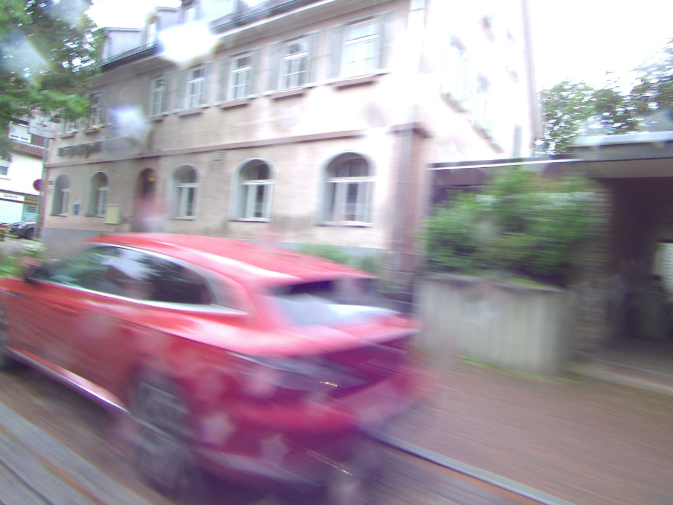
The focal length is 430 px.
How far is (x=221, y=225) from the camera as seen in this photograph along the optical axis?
42.8 feet

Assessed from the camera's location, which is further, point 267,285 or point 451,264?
point 451,264

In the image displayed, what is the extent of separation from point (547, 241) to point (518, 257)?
1.94 ft

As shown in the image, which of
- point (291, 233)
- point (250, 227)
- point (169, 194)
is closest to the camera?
point (291, 233)

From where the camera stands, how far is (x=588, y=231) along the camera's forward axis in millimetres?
6461

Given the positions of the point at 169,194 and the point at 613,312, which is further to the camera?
the point at 169,194

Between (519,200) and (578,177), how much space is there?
2.14 meters

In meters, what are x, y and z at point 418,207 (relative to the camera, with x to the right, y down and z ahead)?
(1.86, -0.99, 9.66)

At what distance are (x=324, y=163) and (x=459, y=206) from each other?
406cm

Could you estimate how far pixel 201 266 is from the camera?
9.37ft

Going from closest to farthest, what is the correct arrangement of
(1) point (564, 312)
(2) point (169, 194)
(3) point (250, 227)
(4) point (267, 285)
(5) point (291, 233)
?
(4) point (267, 285), (1) point (564, 312), (5) point (291, 233), (3) point (250, 227), (2) point (169, 194)

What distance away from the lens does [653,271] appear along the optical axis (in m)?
12.7

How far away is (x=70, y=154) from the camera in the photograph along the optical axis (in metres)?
19.3

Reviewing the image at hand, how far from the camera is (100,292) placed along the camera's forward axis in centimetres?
339

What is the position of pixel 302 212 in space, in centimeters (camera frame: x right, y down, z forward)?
(-86, -99, 1123)

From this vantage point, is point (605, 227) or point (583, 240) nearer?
point (583, 240)

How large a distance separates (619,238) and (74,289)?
29.2 ft

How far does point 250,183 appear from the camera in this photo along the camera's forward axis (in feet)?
42.4

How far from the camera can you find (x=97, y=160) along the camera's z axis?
17735 millimetres

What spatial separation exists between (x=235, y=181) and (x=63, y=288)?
9.61 m

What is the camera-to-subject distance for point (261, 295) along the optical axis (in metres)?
2.62

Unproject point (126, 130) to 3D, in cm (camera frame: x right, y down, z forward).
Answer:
(-778, -437, 1671)

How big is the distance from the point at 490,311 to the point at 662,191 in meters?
4.24
